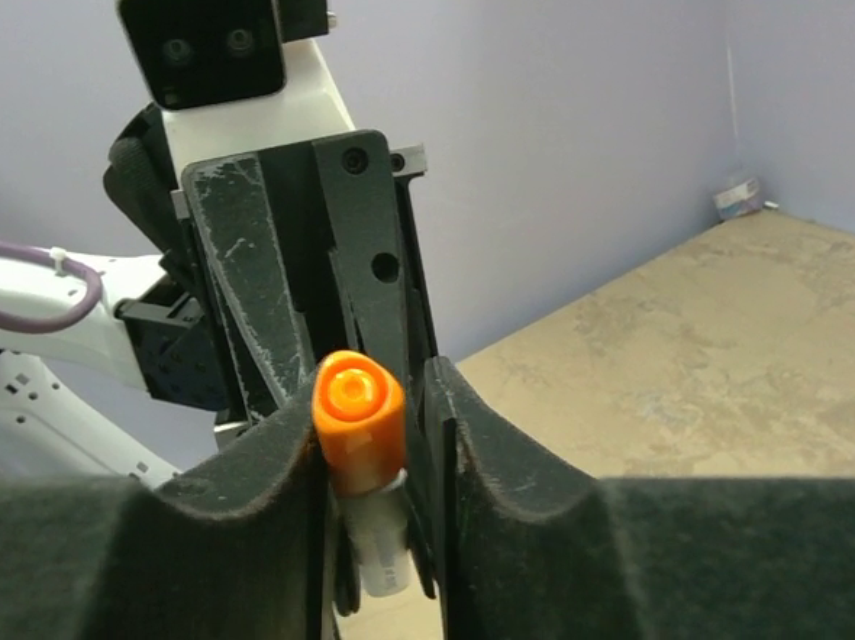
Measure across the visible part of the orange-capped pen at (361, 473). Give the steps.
True size ≈ 1.2 cm
Edge pixels: (330, 474), (402, 472)
Size in the image = √((402 - 330)² + (474 - 472)²) = 72 px
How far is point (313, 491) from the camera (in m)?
0.094
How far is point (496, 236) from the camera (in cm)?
80.1
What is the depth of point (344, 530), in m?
0.121
